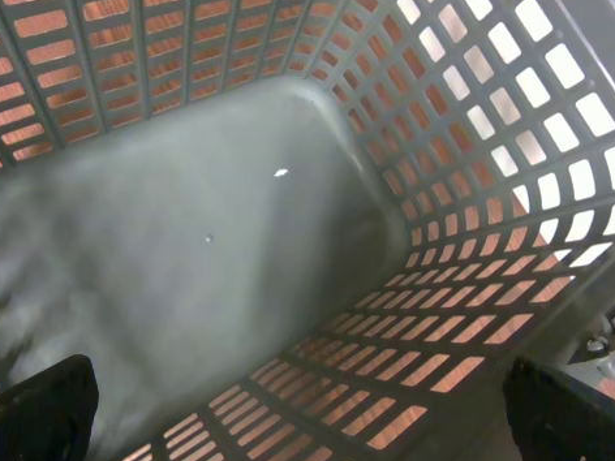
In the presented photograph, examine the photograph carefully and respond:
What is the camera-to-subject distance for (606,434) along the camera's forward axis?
0.07m

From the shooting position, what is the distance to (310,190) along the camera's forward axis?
39.4 cm

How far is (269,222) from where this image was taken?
1.223 feet

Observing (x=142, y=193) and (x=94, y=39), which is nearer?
(x=94, y=39)

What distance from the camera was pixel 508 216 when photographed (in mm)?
315

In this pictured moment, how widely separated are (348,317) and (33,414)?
28.3 centimetres

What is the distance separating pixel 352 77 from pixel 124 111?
0.19 metres

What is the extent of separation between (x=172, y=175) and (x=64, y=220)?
0.09 metres

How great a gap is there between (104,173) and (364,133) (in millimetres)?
229

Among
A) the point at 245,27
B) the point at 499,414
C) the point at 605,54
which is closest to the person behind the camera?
the point at 499,414

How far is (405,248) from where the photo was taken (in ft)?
1.31

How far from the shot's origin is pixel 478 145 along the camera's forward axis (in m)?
0.32

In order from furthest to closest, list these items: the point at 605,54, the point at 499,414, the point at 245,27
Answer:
the point at 245,27
the point at 605,54
the point at 499,414

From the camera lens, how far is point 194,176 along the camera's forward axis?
14.18 inches

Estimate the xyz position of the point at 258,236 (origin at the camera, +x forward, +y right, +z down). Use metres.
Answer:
(0.367, -0.042, 0.005)

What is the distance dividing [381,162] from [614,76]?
0.643ft

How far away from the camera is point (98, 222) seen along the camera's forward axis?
327mm

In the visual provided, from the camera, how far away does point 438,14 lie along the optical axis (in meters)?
0.29

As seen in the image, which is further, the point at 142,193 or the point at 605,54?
the point at 142,193

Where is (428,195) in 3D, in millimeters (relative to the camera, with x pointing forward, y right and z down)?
(377, 106, -30)

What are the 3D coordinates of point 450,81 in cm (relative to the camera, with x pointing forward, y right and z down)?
(30.6, 10.3, -10.7)

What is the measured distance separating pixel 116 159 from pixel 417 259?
272mm

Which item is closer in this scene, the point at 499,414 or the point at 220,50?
the point at 499,414
